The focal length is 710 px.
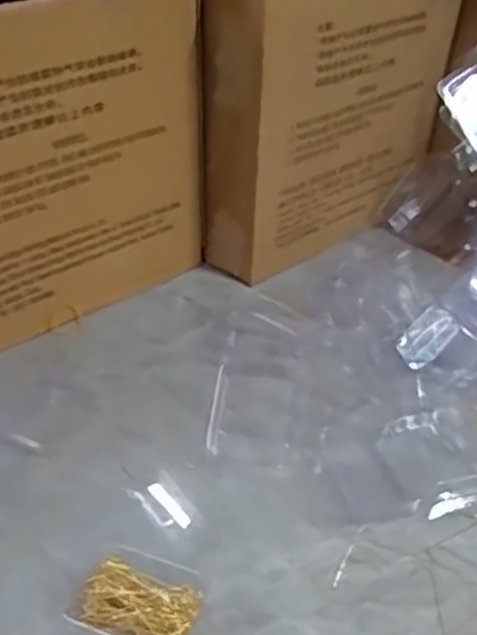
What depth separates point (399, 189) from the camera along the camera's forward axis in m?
0.861

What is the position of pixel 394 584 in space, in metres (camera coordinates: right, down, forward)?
(0.102, 0.174, 0.453)

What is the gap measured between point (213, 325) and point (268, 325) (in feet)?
0.178

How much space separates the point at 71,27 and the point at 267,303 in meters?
0.282

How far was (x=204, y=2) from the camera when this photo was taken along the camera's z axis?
641 millimetres

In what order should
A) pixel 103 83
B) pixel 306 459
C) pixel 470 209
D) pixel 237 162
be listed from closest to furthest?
pixel 306 459, pixel 103 83, pixel 237 162, pixel 470 209

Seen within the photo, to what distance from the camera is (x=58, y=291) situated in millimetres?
662

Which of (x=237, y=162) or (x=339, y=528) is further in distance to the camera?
(x=237, y=162)

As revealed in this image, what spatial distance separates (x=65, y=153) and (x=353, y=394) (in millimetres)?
314

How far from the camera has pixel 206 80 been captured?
670 millimetres

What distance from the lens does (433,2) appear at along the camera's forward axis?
75.3 cm

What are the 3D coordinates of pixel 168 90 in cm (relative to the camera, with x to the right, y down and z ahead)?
(-6.3, -19.8, 64.9)

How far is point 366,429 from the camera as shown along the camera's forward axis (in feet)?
1.848

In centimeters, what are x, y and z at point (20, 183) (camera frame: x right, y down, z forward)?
(-17.9, -10.8, 58.8)

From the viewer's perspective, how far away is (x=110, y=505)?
494 mm

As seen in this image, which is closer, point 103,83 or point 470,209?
point 103,83

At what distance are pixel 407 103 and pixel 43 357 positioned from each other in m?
0.474

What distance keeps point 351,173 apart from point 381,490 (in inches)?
15.33

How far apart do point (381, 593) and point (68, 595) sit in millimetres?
201

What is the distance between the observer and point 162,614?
1.317 ft

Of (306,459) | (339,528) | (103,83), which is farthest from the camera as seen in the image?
(103,83)

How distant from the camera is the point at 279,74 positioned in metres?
0.646

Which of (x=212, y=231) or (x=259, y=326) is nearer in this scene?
(x=259, y=326)
